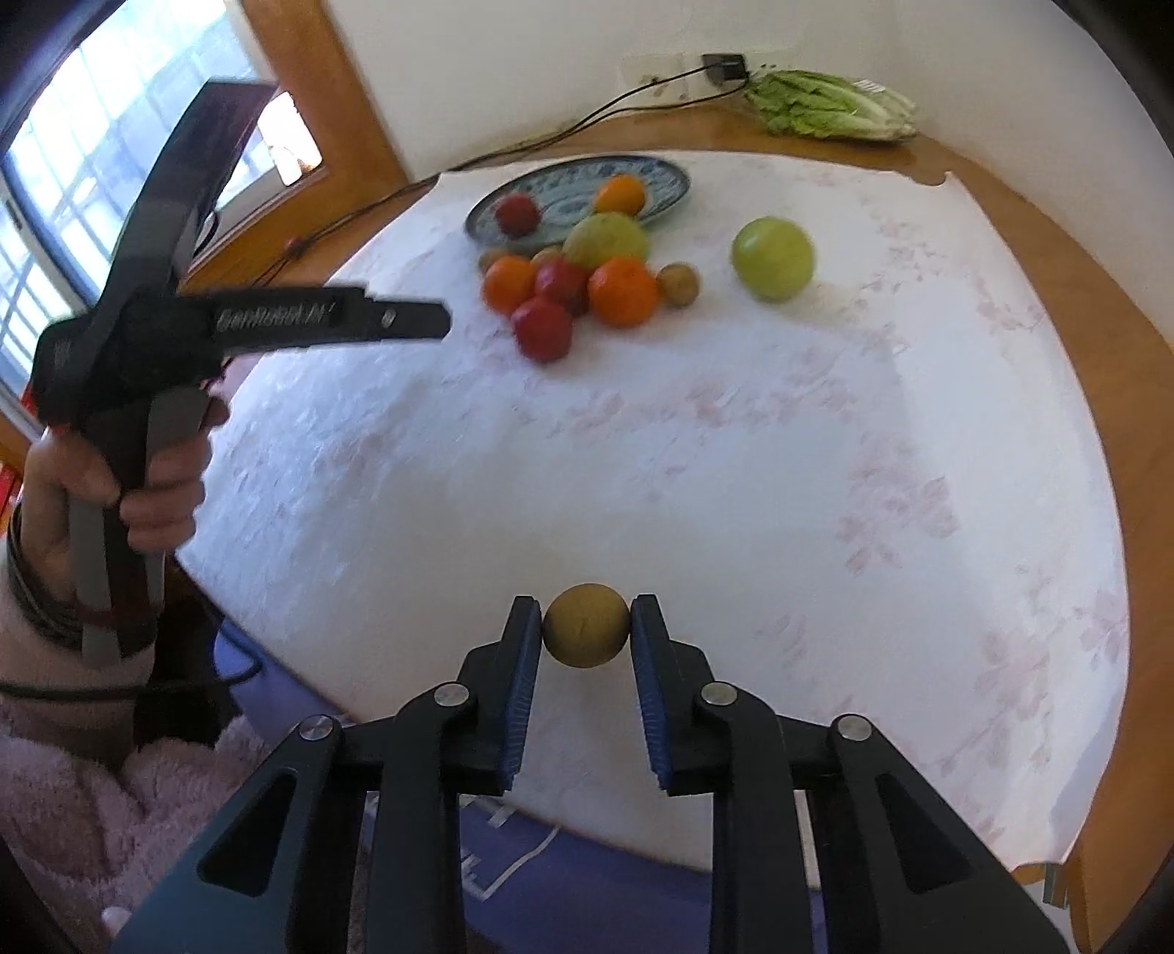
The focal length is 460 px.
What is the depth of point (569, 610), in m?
0.115
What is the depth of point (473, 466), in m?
0.199
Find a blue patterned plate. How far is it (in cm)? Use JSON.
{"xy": [564, 190], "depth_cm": 32.7}
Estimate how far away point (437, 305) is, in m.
0.181
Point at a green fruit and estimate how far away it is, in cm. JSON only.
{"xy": [772, 256], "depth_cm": 18.5}
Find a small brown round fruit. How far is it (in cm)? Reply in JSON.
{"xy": [585, 627], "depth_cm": 11.3}
